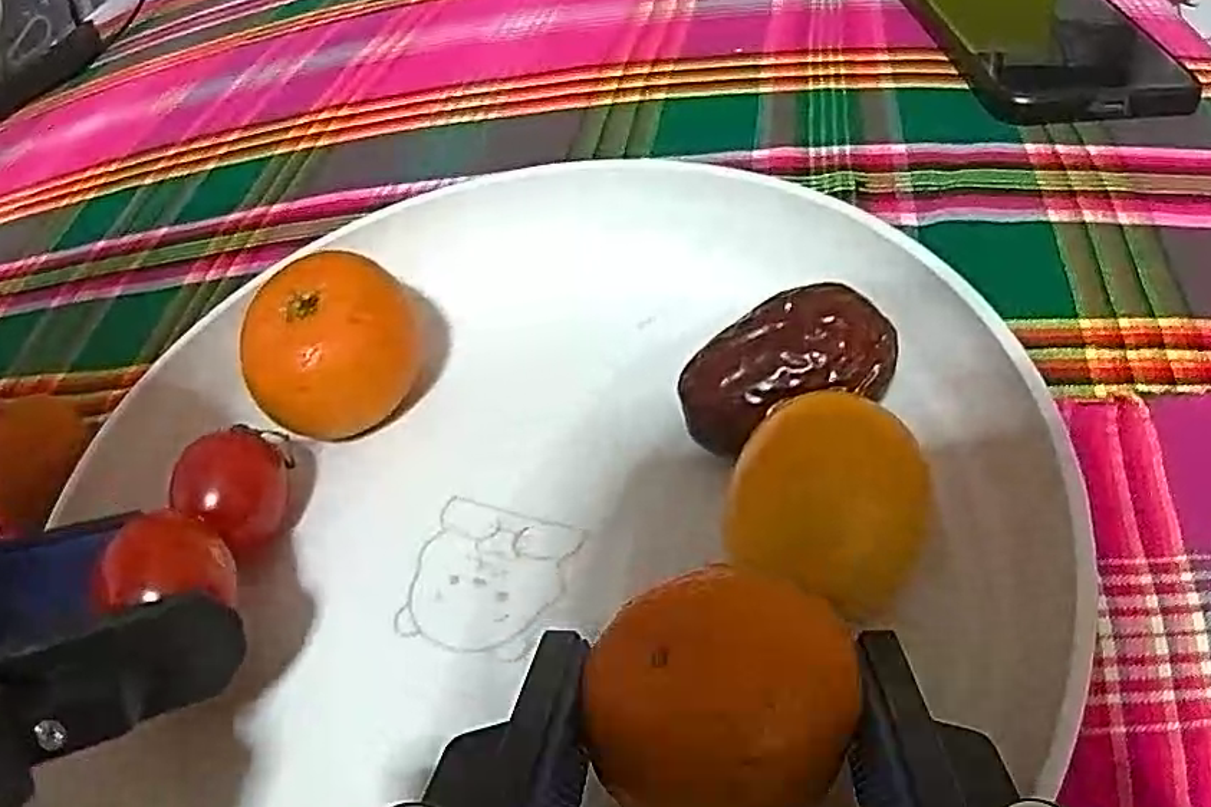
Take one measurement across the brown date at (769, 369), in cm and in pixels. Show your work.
Actual size: about 4.0 cm
Opposite edges: (681, 405), (890, 321)
Size in the image = sqrt((890 - 681)^2 + (405 - 321)^2) = 225 px
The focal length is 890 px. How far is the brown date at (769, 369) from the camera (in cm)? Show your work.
Depth = focal length * actual size / size in the image = 890 * 4.0 / 225 = 15.8 cm
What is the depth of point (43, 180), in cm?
34.3
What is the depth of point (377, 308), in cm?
16.7
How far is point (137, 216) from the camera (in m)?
0.288
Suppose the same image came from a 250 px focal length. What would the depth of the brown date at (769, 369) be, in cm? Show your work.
Depth = focal length * actual size / size in the image = 250 * 4.0 / 225 = 4.4 cm
